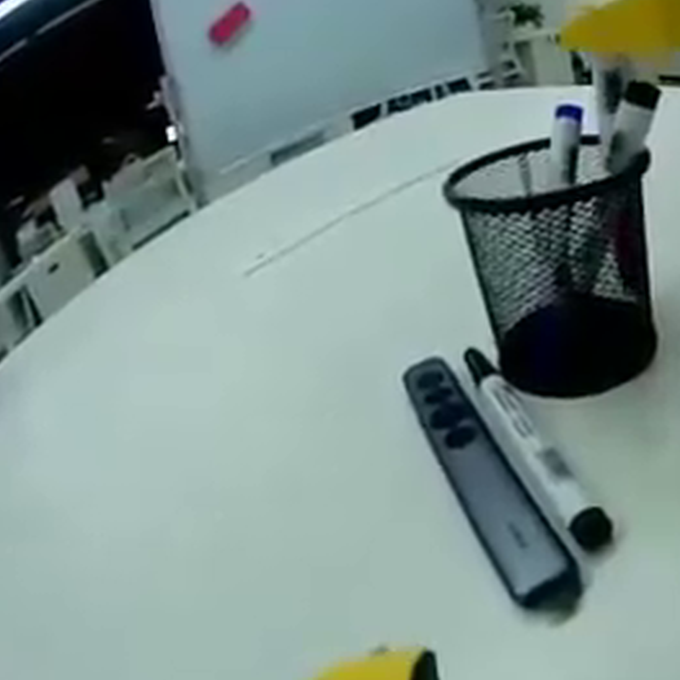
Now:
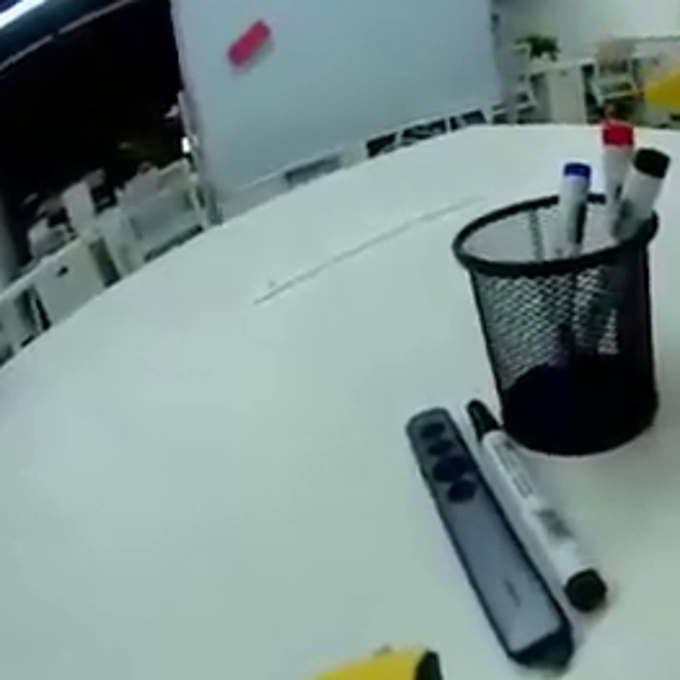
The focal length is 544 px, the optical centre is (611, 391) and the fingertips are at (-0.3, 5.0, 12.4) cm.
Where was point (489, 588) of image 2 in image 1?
[492, 532]
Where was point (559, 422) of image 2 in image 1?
[557, 365]
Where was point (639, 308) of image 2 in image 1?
[635, 245]
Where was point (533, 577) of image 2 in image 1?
[537, 519]
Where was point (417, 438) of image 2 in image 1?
[414, 388]
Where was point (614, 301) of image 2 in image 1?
[609, 236]
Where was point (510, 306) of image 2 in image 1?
[504, 244]
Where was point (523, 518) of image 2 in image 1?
[525, 460]
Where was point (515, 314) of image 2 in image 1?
[509, 252]
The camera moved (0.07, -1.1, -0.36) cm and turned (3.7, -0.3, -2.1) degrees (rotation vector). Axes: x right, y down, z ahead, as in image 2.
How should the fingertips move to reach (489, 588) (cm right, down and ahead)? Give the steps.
Same point in image 1: (492, 532)
Lens distortion: too large to triangulate
Depth by eye ~ 18.2 cm
Right of the camera ~ -4.4 cm
Down from the camera ~ 7.0 cm
Offset = (right, down, depth) - fingertips = (-4.4, 7.0, 18.2) - (-0.3, 5.0, 12.4) = (-4.1, 2.0, 5.8) cm
If I closed now, would that point be between the fingertips? no
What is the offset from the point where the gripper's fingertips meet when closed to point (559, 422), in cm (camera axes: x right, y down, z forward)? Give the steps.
Same point in image 1: (557, 365)
Lens distortion: small
Corrected for the turn = (557, 365) rotated by (-3.7, 0.3, 2.1) degrees = (560, 398)
Disparity in y = 398 - 422 = -24 px
Pixels from centre = 398 - 391 = 7 px
Depth = (focal length * move down - pixels from centre * move ahead) / disparity = (544 * (-1.1) - 7 * (-0.36)) / (-24) = (-598.4 - (-2.52)) / (-24) = -595.88 / (-24) = 24.8 cm
Right of the camera = (x - centre x) * depth / focal length = (559 - 611) * 24.8 / 544 = -2.4 cm
Down from the camera = (y - centre y) * depth / focal length = (422 - 391) * 24.8 / 544 = 1.4 cm
Offset = (right, down, depth) - fingertips = (-2.4, 1.4, 24.8) - (-0.3, 5.0, 12.4) = (-2.1, -3.6, 12.4) cm
If I closed now, would that point be between the fingertips? no
